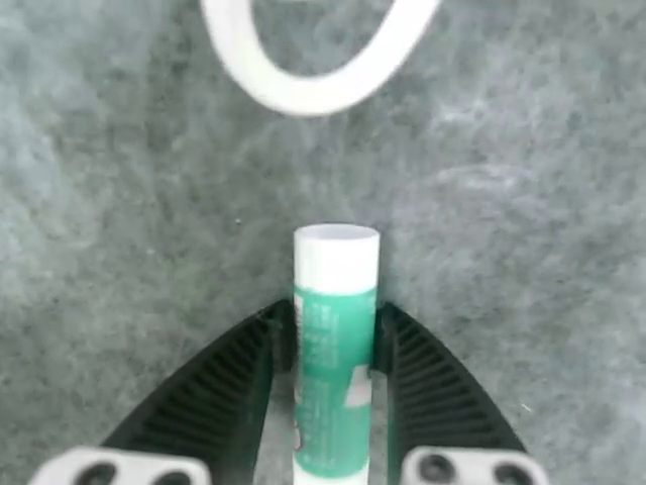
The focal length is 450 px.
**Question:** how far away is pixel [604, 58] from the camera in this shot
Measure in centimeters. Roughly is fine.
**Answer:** 10

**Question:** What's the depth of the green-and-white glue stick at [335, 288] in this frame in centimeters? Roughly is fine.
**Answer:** 11

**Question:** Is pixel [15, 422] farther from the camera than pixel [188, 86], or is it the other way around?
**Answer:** pixel [15, 422]

